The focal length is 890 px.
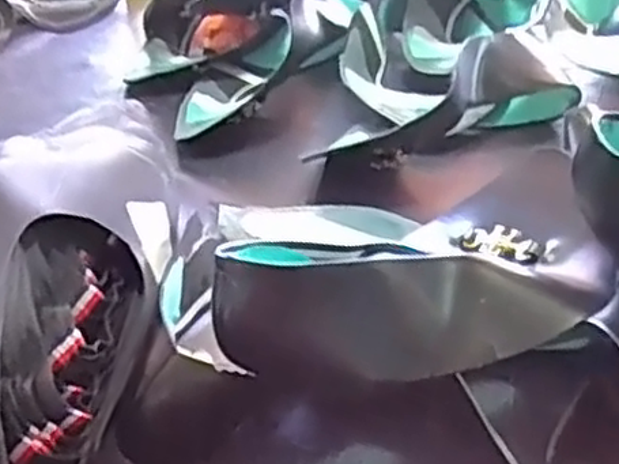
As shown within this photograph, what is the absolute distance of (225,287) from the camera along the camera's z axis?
1.348 feet

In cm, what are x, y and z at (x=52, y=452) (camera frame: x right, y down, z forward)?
(-11.3, 9.7, 39.9)

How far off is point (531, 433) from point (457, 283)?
4.26 inches

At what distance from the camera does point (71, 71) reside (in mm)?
963

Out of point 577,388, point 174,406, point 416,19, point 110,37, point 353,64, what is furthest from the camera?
point 110,37

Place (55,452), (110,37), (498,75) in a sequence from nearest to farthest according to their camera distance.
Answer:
1. (55,452)
2. (498,75)
3. (110,37)

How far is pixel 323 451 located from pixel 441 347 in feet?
0.31

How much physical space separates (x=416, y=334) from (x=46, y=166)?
0.24 meters

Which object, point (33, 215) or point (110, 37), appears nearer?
point (33, 215)

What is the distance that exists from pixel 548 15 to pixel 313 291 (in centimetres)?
51.6

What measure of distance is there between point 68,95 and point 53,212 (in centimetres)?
44.0

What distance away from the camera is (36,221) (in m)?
0.48

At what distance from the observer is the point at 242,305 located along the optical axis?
417 millimetres

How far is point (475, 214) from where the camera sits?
0.57 m

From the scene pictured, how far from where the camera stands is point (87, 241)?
508mm

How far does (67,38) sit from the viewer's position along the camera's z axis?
105.4 centimetres

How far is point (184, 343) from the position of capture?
0.53 metres

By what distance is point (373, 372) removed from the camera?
42.4cm

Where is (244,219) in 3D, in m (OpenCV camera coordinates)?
(-0.044, -0.008, 0.606)

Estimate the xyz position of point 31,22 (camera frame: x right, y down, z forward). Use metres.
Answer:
(-0.333, -0.252, 1.079)

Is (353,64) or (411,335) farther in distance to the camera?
(353,64)

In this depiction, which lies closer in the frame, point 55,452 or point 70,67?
point 55,452

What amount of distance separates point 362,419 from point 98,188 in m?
0.20
